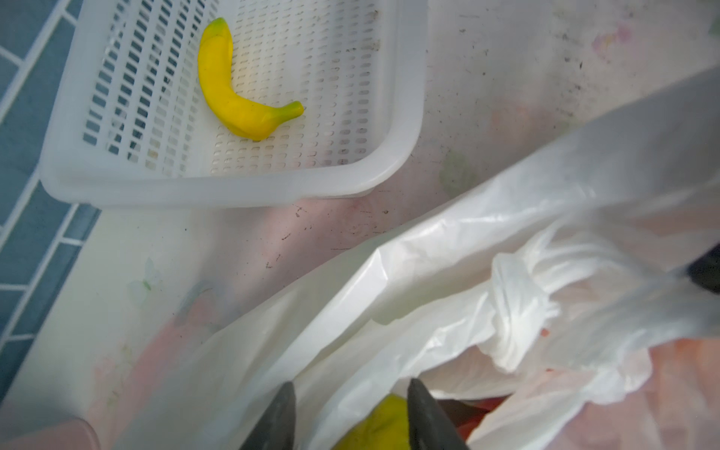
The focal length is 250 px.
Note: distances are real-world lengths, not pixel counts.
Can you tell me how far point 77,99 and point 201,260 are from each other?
5.79 inches

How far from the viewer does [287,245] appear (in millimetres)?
237

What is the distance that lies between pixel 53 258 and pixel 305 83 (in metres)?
0.357

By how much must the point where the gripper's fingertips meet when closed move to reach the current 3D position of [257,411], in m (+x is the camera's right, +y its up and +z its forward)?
(-0.036, -0.010, 0.001)

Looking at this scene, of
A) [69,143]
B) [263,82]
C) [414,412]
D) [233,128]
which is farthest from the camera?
[263,82]

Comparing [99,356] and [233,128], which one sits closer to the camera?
[233,128]

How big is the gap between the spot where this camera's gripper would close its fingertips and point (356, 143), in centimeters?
19.1

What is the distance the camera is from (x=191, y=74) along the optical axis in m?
0.266

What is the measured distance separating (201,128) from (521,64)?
0.312 metres

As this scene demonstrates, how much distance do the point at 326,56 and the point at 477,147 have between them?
17.4 cm

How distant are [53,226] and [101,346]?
0.475 feet

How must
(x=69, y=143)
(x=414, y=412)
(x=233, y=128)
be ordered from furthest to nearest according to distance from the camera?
(x=233, y=128)
(x=69, y=143)
(x=414, y=412)

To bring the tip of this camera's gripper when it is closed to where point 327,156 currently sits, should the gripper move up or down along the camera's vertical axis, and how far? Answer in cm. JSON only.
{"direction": "up", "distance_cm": 12.4}

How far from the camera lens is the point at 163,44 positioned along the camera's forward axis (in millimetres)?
246

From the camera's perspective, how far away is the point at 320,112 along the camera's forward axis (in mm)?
247

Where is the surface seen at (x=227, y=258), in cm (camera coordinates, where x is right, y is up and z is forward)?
(-12.4, -1.6, 25.2)

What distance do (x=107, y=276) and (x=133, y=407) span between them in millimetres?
140

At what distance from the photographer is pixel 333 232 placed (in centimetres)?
22.7

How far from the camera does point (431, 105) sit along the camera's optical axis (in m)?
0.225

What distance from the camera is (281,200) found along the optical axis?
0.126 m

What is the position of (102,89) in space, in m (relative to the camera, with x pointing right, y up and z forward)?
(-0.201, 0.115, 0.204)

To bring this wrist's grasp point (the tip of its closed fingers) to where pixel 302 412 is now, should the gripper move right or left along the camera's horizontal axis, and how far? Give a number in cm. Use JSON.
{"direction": "left", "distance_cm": 1.7}

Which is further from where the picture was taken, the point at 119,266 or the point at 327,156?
the point at 119,266

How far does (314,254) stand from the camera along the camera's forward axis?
0.748ft

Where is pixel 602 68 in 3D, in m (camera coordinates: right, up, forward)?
(0.196, 0.126, 0.197)

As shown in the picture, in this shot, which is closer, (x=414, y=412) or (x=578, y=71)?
(x=414, y=412)

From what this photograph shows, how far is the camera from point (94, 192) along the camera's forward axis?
0.528ft
